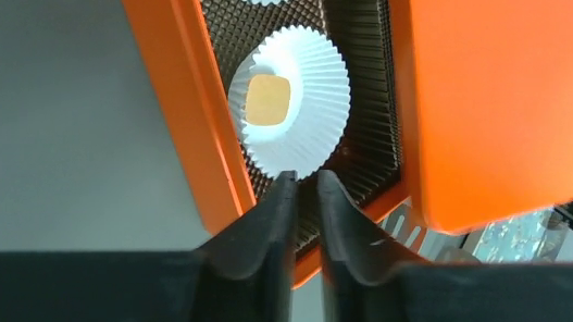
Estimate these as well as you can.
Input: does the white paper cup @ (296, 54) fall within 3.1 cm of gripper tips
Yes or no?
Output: No.
